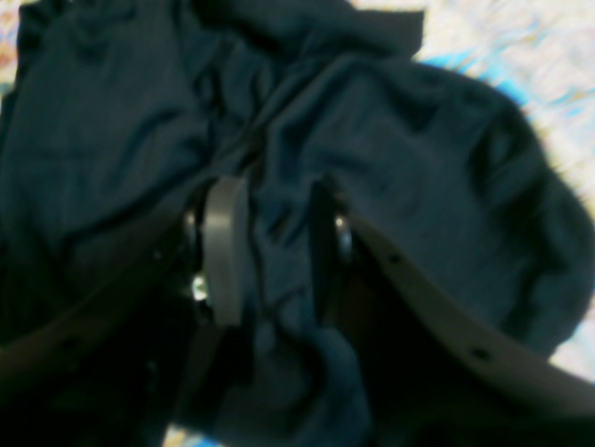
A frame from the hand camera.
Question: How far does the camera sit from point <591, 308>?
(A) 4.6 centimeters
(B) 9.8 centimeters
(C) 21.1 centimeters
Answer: C

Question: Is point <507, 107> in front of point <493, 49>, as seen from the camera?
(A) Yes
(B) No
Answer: A

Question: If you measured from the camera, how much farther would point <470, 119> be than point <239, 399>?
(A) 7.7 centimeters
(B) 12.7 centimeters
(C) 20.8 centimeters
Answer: A

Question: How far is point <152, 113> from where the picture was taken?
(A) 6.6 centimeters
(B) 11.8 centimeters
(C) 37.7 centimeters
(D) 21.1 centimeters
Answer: D

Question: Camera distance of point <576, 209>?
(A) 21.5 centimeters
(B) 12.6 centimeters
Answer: A

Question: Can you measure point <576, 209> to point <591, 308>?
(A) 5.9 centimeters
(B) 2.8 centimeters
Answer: A

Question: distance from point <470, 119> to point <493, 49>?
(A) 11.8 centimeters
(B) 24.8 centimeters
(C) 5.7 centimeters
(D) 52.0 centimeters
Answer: A

